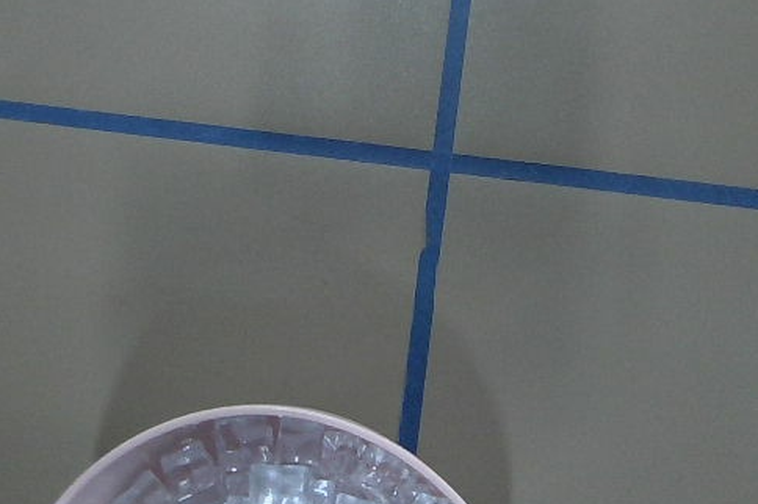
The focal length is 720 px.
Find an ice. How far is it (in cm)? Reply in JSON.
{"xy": [277, 486], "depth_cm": 29.5}
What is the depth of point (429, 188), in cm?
37.1
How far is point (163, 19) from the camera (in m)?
0.390
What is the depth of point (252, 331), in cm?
37.0
